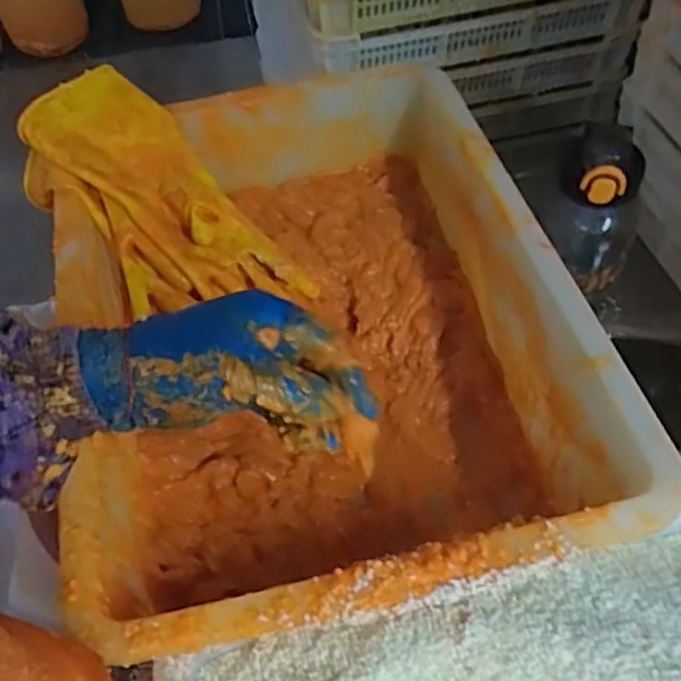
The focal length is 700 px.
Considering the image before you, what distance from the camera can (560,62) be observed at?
0.995 meters

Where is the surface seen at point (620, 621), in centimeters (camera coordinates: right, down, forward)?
(15.7, 15.8, 39.8)

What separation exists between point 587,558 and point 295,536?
227mm

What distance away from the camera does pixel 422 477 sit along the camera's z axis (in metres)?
0.610

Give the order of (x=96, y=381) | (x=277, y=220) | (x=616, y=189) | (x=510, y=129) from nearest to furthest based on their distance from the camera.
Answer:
(x=96, y=381) → (x=616, y=189) → (x=277, y=220) → (x=510, y=129)

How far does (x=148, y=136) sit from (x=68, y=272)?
0.214m

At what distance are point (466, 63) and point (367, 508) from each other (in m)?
0.638

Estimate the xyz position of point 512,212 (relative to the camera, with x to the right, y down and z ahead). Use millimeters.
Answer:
(149, -111, 622)

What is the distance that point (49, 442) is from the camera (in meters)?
0.359

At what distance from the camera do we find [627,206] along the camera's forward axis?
0.679m

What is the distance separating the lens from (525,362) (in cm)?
62.1

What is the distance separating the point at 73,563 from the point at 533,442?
1.261ft

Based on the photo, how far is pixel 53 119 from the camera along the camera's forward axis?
0.709 metres

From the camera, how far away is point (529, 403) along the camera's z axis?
0.614 m

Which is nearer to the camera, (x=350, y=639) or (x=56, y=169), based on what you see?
(x=350, y=639)

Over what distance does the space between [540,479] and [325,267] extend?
297 millimetres

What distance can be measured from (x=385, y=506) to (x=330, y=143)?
1.432 feet

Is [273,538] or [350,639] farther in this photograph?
[273,538]

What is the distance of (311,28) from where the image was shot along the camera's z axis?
0.879 meters

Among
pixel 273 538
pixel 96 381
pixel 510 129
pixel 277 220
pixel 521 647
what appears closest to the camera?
pixel 96 381

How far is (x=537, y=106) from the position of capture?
40.53 inches

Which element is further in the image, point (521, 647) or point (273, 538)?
point (273, 538)

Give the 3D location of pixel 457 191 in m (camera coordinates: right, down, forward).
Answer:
(0.116, -0.148, 0.712)
